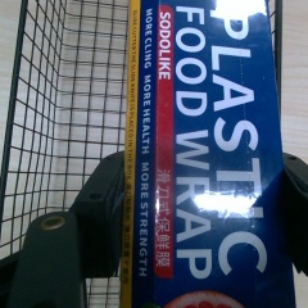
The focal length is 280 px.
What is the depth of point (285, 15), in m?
0.252
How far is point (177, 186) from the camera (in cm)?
8.2
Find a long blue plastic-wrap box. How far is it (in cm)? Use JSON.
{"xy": [215, 148], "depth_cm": 8.5}
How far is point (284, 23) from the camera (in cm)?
25.2
